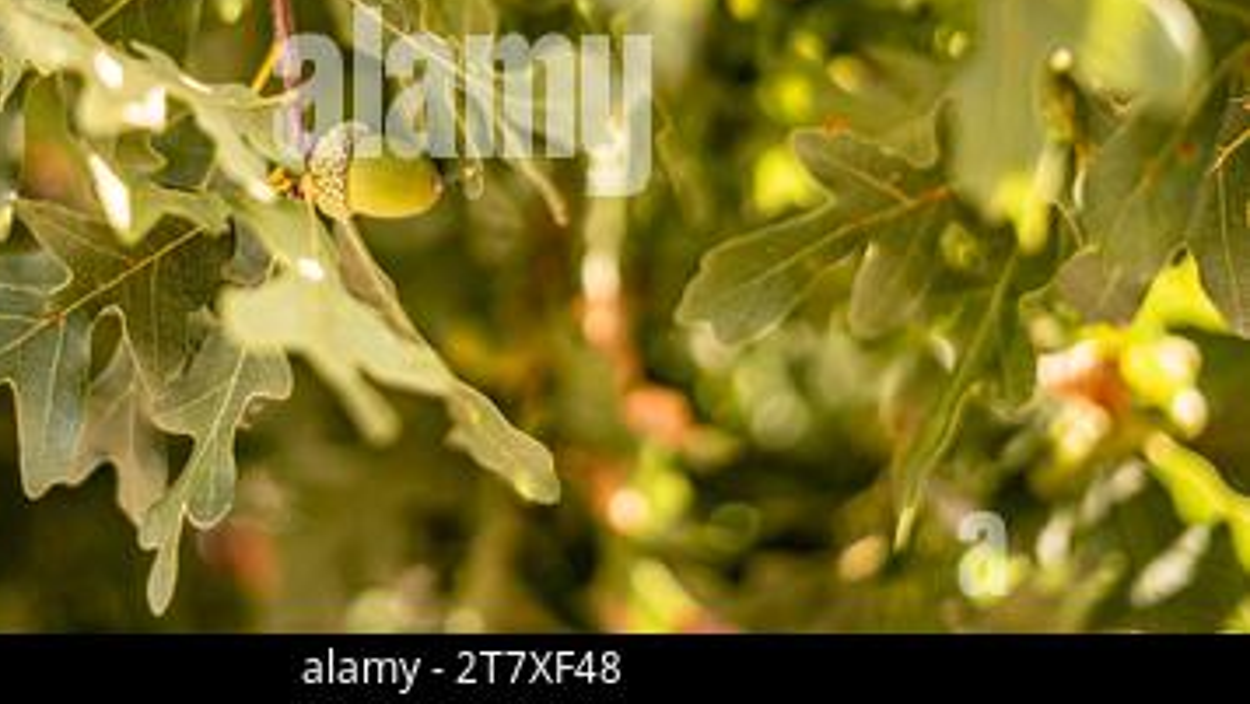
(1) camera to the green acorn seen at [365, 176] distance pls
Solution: I'd say 703 millimeters.
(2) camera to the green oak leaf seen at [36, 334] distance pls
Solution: I'd say 711 millimeters.
